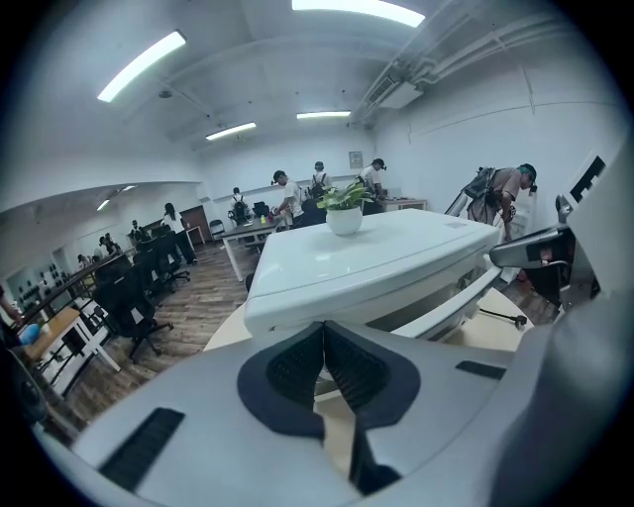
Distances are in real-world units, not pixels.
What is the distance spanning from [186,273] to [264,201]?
278.7 centimetres

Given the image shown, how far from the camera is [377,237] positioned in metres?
0.204

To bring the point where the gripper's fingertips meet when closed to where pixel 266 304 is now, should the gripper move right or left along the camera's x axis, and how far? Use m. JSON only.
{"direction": "left", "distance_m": 0.048}

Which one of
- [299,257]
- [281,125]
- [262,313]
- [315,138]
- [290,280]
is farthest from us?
[315,138]

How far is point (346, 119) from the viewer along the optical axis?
3.357m

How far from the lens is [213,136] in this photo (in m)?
2.391

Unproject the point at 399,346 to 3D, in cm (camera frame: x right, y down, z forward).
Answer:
(4.2, 5.0, 6.5)

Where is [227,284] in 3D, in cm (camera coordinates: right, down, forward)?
(-139.0, 50.4, 203.1)

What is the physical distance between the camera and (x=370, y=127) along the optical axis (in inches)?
145.99

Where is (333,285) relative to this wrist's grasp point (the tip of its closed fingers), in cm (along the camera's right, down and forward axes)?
(0.3, -2.6, 0.9)

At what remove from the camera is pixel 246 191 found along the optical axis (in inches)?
155.82

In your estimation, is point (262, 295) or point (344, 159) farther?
point (344, 159)

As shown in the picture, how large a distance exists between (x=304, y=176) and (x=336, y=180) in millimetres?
956

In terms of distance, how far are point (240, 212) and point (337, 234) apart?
3841 millimetres

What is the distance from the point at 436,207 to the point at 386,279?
3305mm

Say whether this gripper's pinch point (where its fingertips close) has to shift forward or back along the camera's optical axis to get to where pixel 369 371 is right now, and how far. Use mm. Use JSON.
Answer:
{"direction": "back", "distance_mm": 47}

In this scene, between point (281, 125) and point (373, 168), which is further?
point (281, 125)

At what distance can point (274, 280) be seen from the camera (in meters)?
0.137

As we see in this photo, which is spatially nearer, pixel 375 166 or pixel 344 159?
pixel 375 166

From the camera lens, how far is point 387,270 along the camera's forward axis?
12.6cm

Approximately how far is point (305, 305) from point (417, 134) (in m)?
3.916

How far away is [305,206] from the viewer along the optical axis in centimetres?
134.1

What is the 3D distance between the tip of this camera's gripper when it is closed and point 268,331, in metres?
0.051

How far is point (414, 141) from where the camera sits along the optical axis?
2.465m

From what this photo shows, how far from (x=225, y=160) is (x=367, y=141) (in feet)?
13.934

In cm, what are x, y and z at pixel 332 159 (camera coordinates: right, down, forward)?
(37.8, -269.1, 399.7)

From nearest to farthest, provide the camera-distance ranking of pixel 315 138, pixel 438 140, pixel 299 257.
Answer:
pixel 299 257, pixel 438 140, pixel 315 138
